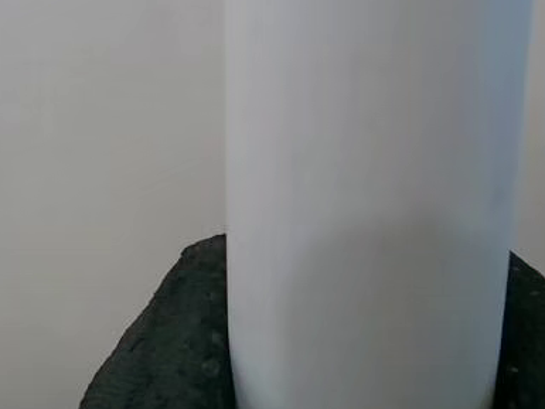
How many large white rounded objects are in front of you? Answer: Just one
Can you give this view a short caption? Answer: Smooth white rounded object up close
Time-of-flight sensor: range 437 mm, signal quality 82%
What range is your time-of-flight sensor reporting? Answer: My time-of-flight sensor is reporting a range of 437 mm.
How much is the distance from the point located at (371,187) to the pale wall located at (24,145)? Use centimeters. Roughly is fine. Answer: Approx. 40 cm
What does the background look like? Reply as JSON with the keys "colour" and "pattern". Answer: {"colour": "pale grey", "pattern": "plain"}
Check which of the pale wall located at (24,145) and the point located at (371,187) is farther from the camera. Answer: The pale wall
